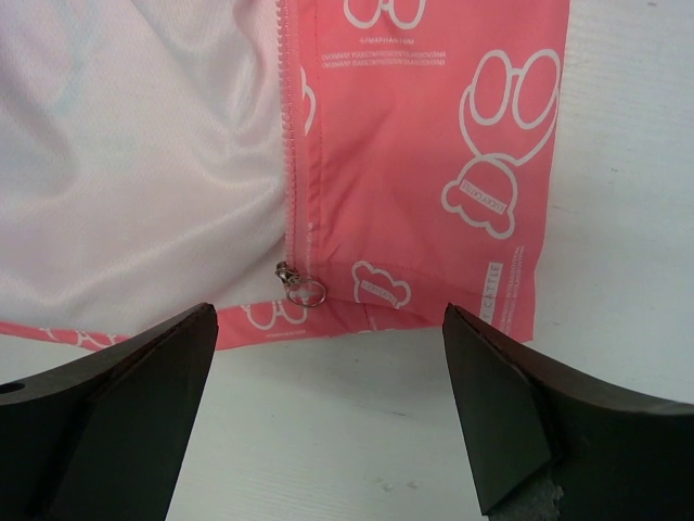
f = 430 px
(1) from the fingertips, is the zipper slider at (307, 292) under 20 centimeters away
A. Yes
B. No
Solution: A.
